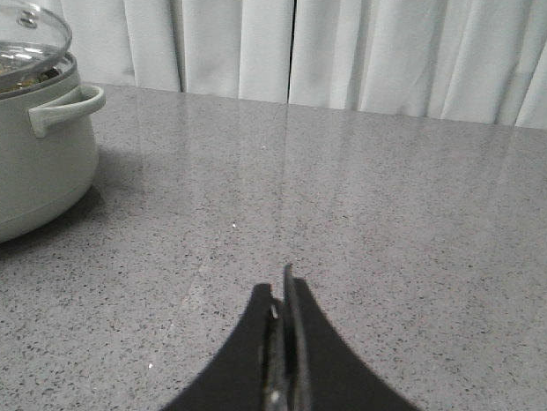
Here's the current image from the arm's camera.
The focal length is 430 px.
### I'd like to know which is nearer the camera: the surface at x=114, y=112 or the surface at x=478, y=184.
The surface at x=478, y=184

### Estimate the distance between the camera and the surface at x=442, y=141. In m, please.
~0.656 m

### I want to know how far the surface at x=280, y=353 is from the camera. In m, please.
~0.099 m

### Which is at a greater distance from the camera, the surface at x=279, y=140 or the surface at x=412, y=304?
The surface at x=279, y=140

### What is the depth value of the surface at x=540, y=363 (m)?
~0.309 m

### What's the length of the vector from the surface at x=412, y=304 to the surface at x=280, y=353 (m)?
~0.280 m

